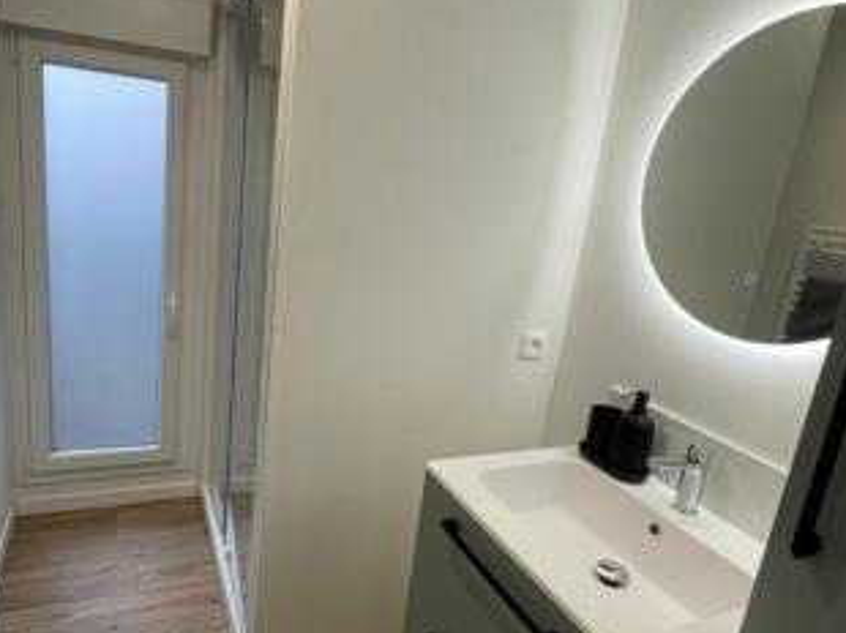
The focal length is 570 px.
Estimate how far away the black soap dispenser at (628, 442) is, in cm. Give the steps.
Opposite edges: (639, 389), (626, 482)
Physical span: about 22.6 cm
Span in pixels = sqrt((639 - 626)^2 + (482 - 389)^2) = 94 px
Distance from the camera = focal length * physical span / span in pixels = 570 * 22.6 / 94 = 137.0 cm
